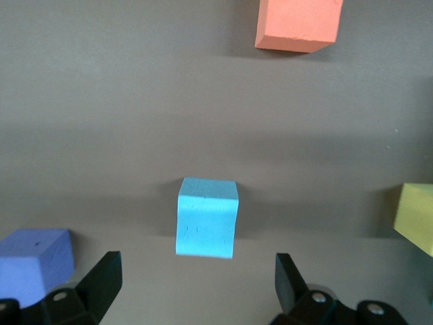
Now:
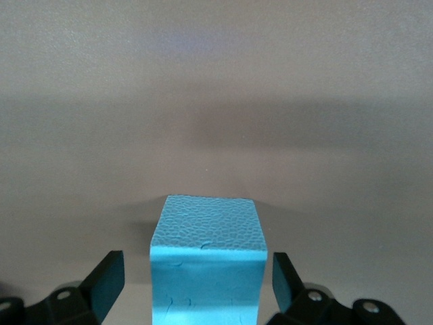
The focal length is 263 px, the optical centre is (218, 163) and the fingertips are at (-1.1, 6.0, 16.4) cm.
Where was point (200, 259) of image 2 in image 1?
[204, 203]
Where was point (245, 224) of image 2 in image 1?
[228, 191]
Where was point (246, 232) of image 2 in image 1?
[229, 193]
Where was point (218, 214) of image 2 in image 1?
[214, 186]
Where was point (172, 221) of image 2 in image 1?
[188, 187]
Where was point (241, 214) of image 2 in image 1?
[227, 187]
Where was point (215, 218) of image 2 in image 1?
[212, 187]
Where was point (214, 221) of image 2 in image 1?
[211, 188]
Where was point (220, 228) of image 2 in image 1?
[214, 191]
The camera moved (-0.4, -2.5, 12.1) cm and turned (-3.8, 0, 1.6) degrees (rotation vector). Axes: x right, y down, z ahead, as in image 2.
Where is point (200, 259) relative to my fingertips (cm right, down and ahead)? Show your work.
Match in image 1: (204, 203)
Lens distortion: small
Without the rotation = (204, 203) rotated by (3.8, 0, -1.6) degrees = (205, 186)
Parallax in y = 186 - 259 = -73 px
Pixels from centre = 186 - 163 = 23 px
Depth = (focal length * move down - pixels from centre * move ahead) / parallax = (263 * (-2.5) - 23 * 12.1) / (-73) = (-657.5 - 278.3) / (-73) = -935.8 / (-73) = 12.8 cm
Right of the camera = (x - centre x) * depth / focal length = (200 - 218) * 12.8 / 263 = -0.9 cm
Down from the camera = (y - centre y) * depth / focal length = (259 - 163) * 12.8 / 263 = 4.7 cm
From the fingertips = (right, down, depth) - fingertips = (-0.9, 4.7, 12.8) - (-1.1, 6.0, 16.4) = (0.2, -1.3, -3.6) cm
Between the fingers? maybe
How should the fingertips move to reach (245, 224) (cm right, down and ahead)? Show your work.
Match in image 1: (228, 191)
Lens distortion: small
Without the rotation = (228, 191) rotated by (3.8, 0, -1.6) degrees = (228, 173)
Parallax in y = 173 - 224 = -51 px
Pixels from centre = 173 - 163 = 10 px
Depth = (focal length * move down - pixels from centre * move ahead) / parallax = (263 * (-2.5) - 10 * 12.1) / (-51) = (-657.5 - 121) / (-51) = -778.5 / (-51) = 15.3 cm
Right of the camera = (x - centre x) * depth / focal length = (245 - 218) * 15.3 / 263 = 1.6 cm
Down from the camera = (y - centre y) * depth / focal length = (224 - 163) * 15.3 / 263 = 3.5 cm
From the fingertips = (right, down, depth) - fingertips = (1.6, 3.5, 15.3) - (-1.1, 6.0, 16.4) = (2.7, -2.5, -1.1) cm
Between the fingers? no
